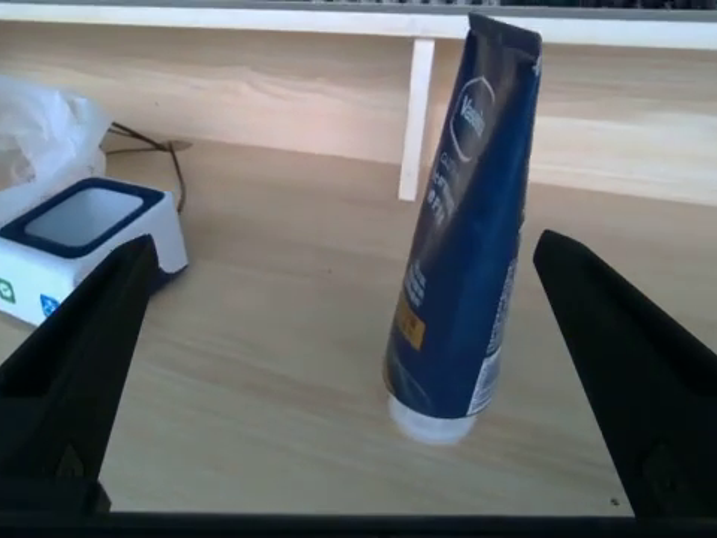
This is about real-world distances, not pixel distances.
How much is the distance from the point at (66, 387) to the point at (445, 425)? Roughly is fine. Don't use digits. Twenty-one centimetres.
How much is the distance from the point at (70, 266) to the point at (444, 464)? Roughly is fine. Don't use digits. Twenty-four centimetres.
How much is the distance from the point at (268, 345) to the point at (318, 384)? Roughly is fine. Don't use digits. Five centimetres.
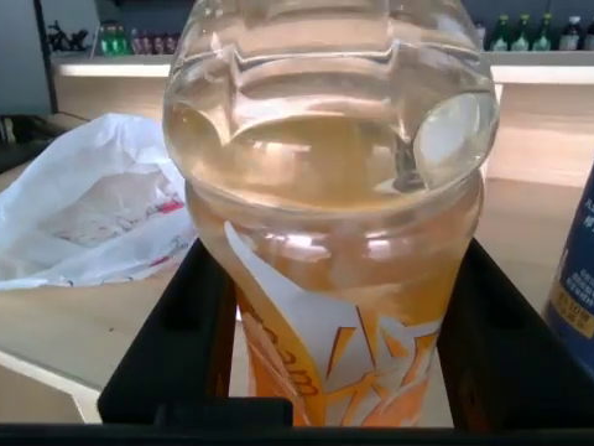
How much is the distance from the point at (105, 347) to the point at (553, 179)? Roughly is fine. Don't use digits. Sixty centimetres.
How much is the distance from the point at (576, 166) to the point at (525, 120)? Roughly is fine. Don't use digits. Ten centimetres.
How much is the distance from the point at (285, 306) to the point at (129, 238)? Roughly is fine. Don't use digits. Thirty-nine centimetres.
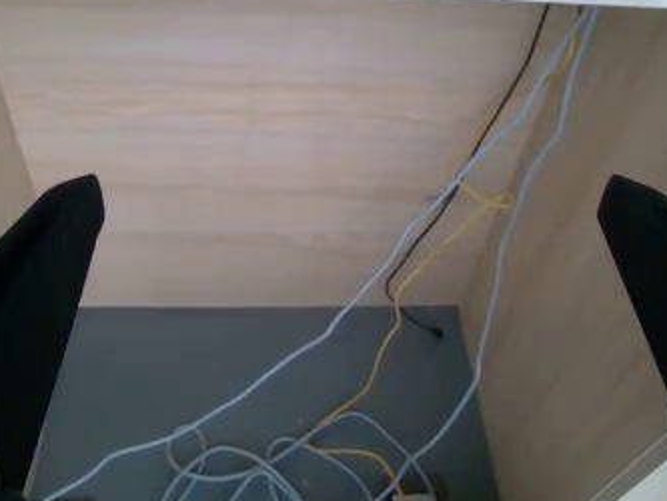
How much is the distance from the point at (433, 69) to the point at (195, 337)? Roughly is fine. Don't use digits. Sixty-three centimetres.
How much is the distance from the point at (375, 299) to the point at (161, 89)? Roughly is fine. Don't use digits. Fifty-seven centimetres.
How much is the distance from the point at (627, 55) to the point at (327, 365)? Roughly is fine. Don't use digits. Seventy centimetres.
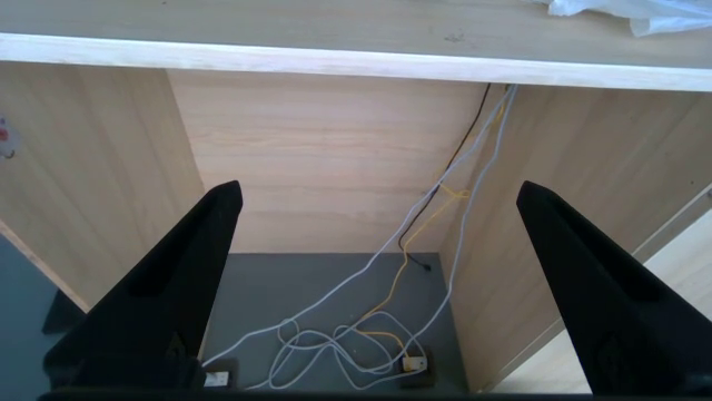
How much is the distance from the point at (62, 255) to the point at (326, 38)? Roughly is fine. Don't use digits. Forty-five centimetres.
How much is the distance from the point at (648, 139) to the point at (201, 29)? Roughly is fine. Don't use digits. Fifty-five centimetres.
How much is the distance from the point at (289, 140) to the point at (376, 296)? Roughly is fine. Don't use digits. Fifty-five centimetres.
